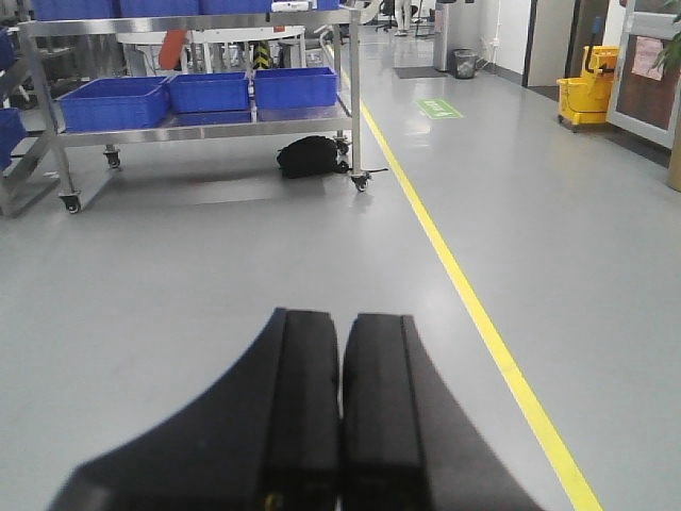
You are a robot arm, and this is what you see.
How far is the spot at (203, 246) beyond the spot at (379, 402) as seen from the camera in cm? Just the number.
209
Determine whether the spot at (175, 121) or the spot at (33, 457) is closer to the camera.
spot at (33, 457)
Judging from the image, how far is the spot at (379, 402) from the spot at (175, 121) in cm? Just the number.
263
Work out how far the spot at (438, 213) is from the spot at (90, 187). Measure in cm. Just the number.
182
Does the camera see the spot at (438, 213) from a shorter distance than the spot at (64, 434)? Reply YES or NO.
NO
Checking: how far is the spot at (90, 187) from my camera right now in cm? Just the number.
280
